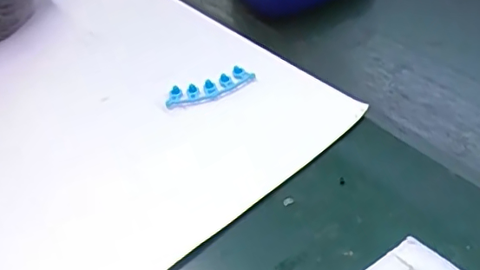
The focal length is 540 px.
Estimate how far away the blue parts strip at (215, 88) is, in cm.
58.8
